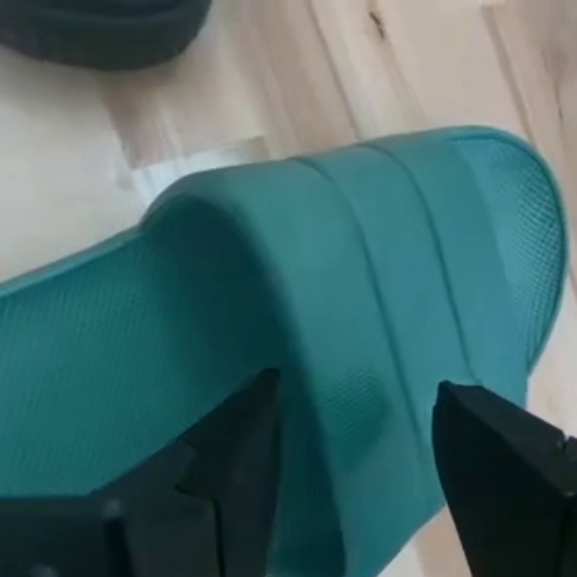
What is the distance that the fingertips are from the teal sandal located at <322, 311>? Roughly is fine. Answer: Around 18 millimetres.
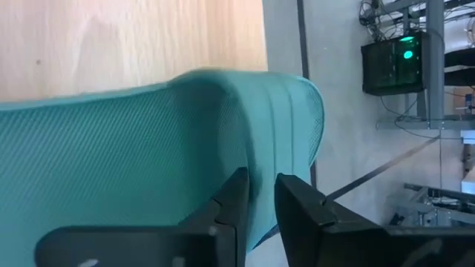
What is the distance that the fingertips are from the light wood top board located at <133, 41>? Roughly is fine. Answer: Around 106 millimetres.
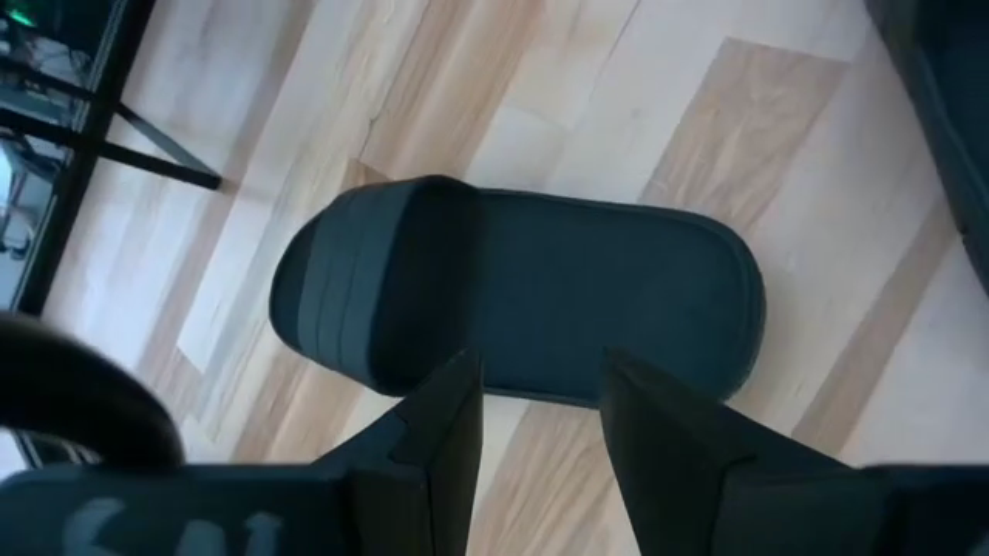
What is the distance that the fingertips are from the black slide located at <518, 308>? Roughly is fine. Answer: Around 90 millimetres.
